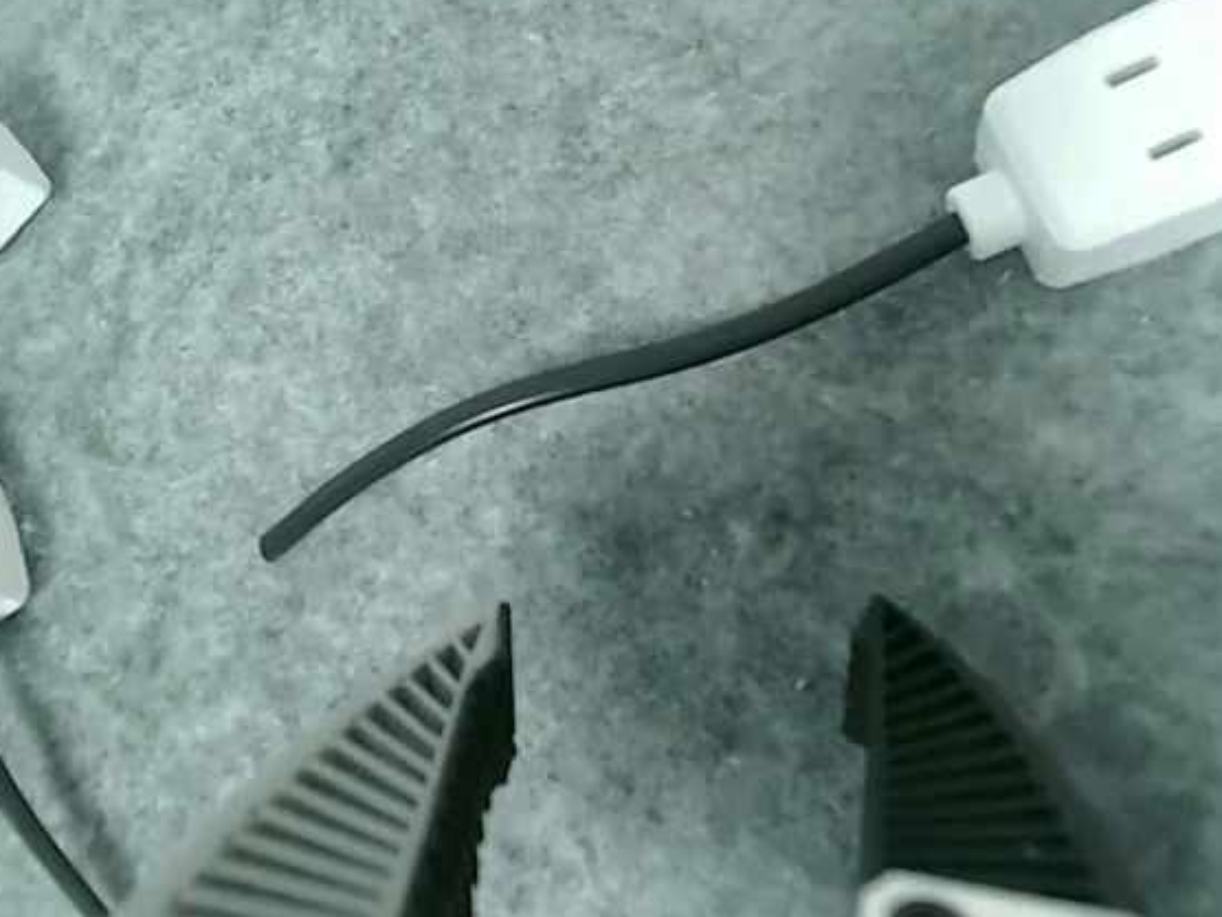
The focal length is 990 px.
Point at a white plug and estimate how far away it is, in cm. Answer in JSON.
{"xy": [1168, 126], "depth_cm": 12.3}
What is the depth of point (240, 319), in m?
0.17
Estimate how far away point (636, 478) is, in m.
0.15
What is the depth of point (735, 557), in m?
0.14
